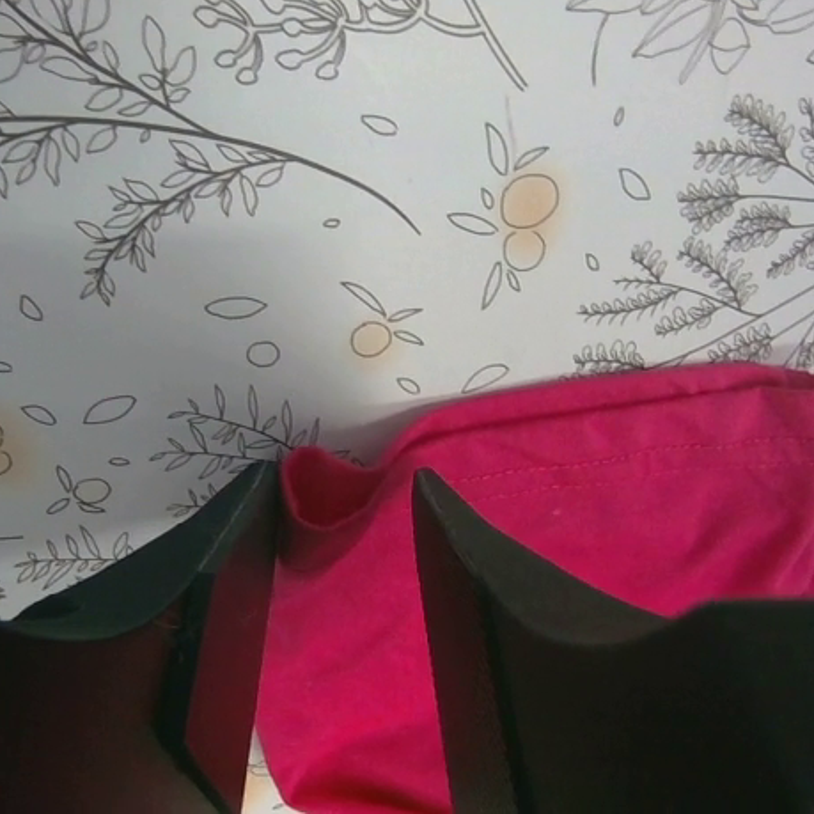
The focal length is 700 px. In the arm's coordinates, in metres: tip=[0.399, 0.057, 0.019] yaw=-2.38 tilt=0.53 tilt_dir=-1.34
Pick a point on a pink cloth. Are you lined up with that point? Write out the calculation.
Pink cloth: at (673, 486)
Going straight down, the gripper lands at: (337, 473)
Offset right in the image ≈ 0.087 m
Offset up in the image ≈ -0.016 m
Image right, in the arm's axes = (cos(yaw), sin(yaw)) = (cos(-2.38), sin(-2.38)) = (-0.724, -0.690)
Image up, in the arm's axes = (-sin(yaw), cos(yaw)) = (0.690, -0.724)
Move = offset right × image right + offset up × image up = 0.087 × (-0.724, -0.690) + (-0.016) × (0.690, -0.724) = (-0.074, -0.048) m
New position = tip + move = (0.399, 0.057) + (-0.074, -0.048) = (0.325, 0.009) m
Distance to move = √((-0.074)² + (-0.048)²) = 0.088 m
Lined up (within 0.02 m)? 0.088 ≥ 0.02, so no
